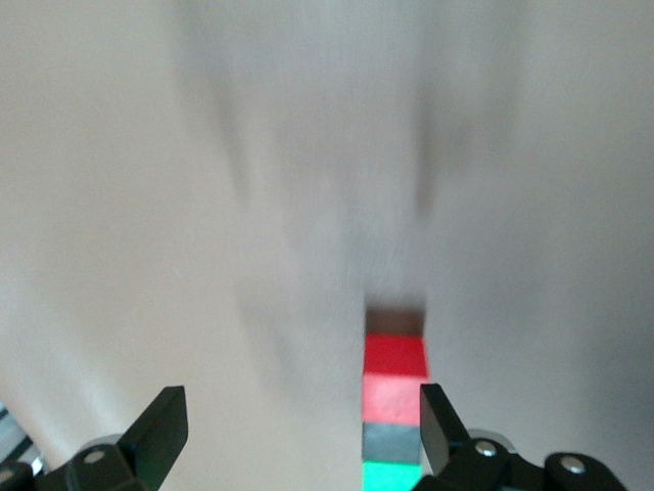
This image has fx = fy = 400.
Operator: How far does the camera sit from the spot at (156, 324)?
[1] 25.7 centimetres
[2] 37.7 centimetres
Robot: [1] 25.7 centimetres
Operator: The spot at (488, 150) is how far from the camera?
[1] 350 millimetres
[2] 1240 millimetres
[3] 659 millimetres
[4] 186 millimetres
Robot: [4] 186 millimetres
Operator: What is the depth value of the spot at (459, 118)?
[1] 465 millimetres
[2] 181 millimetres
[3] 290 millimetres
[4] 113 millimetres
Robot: [2] 181 millimetres
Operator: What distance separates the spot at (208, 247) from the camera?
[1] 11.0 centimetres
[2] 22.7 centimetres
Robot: [2] 22.7 centimetres
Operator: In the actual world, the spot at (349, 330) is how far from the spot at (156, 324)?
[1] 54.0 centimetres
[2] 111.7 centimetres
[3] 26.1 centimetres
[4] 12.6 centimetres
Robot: [4] 12.6 centimetres
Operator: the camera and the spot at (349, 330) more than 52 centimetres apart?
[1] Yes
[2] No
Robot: [2] No
